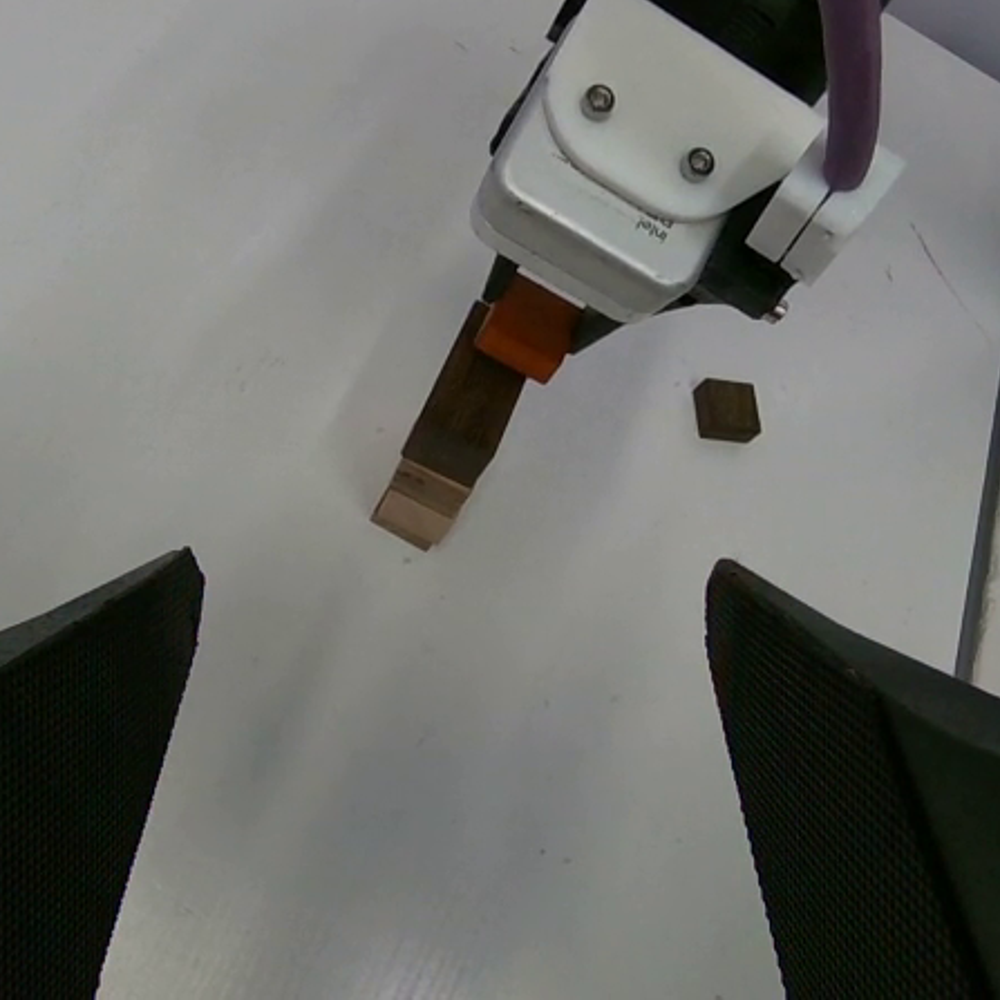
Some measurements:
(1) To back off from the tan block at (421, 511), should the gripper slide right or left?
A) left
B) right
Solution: B)
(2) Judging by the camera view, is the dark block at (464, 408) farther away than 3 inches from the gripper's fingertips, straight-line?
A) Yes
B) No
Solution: A)
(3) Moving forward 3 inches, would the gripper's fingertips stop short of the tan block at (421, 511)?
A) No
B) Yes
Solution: B)
